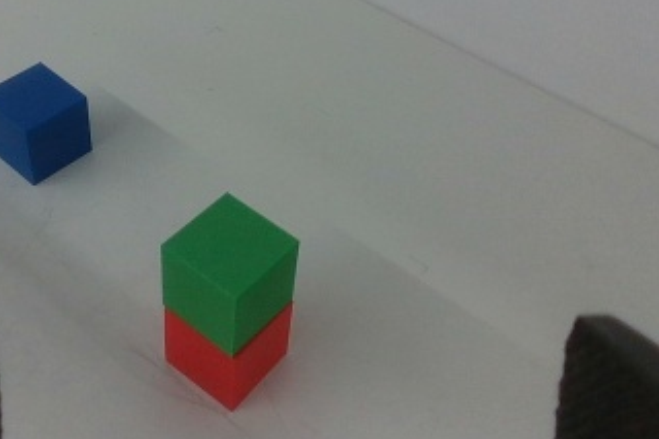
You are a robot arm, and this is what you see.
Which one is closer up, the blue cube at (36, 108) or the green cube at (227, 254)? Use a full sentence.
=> Of the blue cube at (36, 108) and the green cube at (227, 254), the lower depth value goes to the green cube.
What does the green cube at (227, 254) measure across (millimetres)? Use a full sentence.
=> The real-world width of the green cube at (227, 254) is close to 68 millimetres.
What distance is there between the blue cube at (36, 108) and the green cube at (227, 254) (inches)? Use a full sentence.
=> Measured in 3D, the distance from the blue cube at (36, 108) to the green cube at (227, 254) is 7.8 inches.
